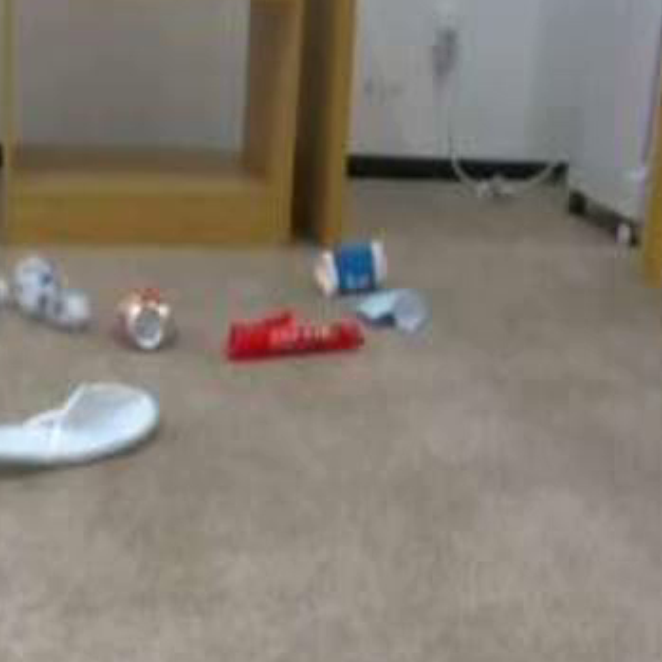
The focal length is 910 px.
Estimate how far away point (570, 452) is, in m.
1.200
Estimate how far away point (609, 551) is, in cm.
100.5
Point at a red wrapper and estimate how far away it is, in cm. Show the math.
Location: (266, 338)
Edge pixels: (229, 340), (359, 326)
Size in the image = sqrt((359 - 229)^2 + (340 - 326)^2) = 131 px
Physical size: about 21.1 cm
Depth = focal length * physical size / size in the image = 910 * 21.1 / 131 = 146.6 cm
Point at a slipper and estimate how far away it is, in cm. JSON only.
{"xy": [101, 420], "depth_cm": 111.4}
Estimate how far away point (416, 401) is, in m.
1.297
